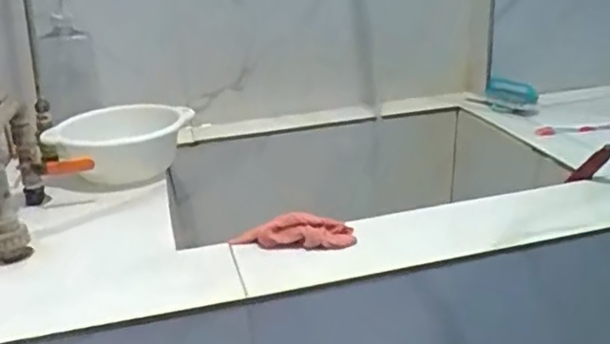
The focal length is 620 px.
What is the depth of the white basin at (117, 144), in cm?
97.6
